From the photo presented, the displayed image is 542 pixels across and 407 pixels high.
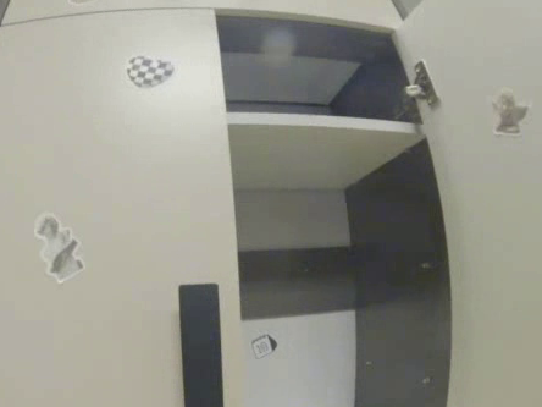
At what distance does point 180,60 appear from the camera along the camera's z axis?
38.0cm

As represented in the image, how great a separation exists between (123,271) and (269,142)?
0.791 ft

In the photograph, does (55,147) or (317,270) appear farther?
(317,270)

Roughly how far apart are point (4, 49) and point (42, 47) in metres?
0.051

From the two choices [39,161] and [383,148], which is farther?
[383,148]

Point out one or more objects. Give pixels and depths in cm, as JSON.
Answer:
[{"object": "shelves", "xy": [307, 141], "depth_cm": 46.1}, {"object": "dark vertical handle", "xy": [202, 364], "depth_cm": 26.2}]

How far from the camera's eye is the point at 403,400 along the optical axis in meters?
0.458

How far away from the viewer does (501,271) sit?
315mm

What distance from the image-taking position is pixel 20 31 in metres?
0.360

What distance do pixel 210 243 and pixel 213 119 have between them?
0.135 metres

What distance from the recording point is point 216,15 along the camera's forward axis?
42.8 cm

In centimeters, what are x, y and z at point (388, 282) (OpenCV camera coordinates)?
(17.2, 12.3, 53.2)

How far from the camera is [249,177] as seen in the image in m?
0.580

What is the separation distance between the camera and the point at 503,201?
317 millimetres

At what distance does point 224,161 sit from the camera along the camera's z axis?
1.142 ft

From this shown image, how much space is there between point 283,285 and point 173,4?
0.490 meters

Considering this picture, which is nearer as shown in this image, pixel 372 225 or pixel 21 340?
pixel 21 340

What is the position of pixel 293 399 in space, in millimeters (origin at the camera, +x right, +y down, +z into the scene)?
(52, 359, 570)
